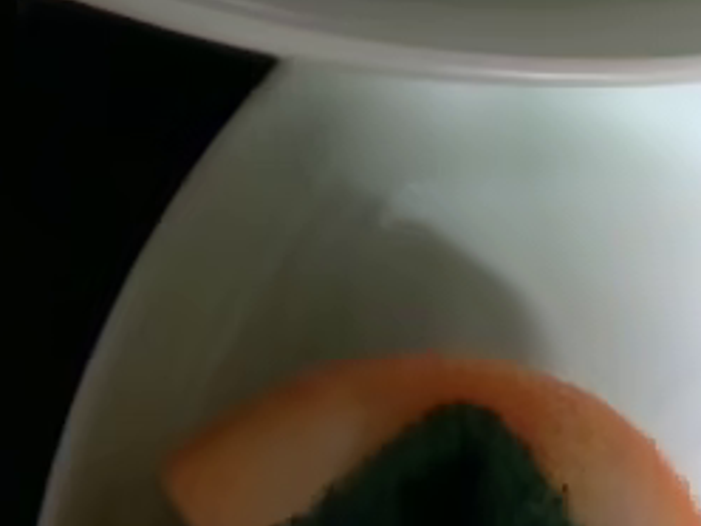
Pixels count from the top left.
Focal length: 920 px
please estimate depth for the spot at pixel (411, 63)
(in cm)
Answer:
About 7.3 cm.
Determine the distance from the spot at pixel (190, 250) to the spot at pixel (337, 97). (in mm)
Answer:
About 23 mm.
